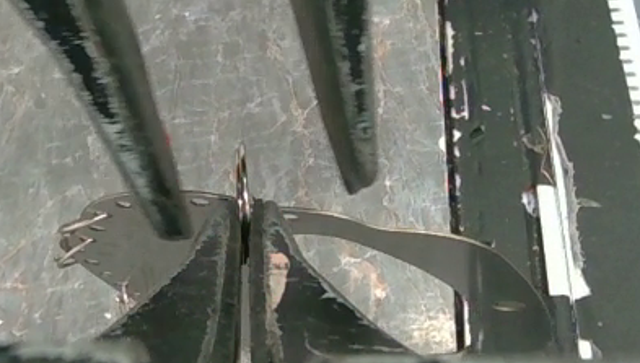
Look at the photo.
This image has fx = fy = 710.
The surface at 72,49 sits 9.6 cm from the camera.
The surface at 111,319 sits 43.9 cm from the camera.
The surface at 508,347 sits 40.6 cm from the camera.
The surface at 466,168 sits 46.0 cm from the camera.
The surface at 339,131 sits 11.6 cm from the camera.
